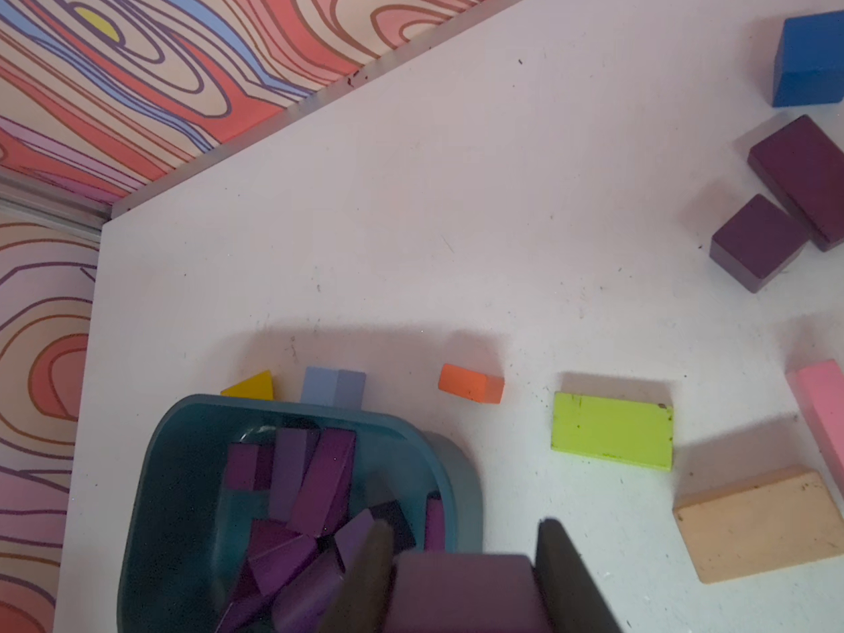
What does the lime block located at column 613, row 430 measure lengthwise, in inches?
2.4 in
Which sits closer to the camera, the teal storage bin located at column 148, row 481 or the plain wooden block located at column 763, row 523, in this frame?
the plain wooden block
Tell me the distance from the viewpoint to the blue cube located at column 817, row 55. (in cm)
22.1 cm
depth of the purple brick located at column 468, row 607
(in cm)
7.3 cm
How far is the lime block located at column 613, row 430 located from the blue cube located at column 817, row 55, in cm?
20.2 cm
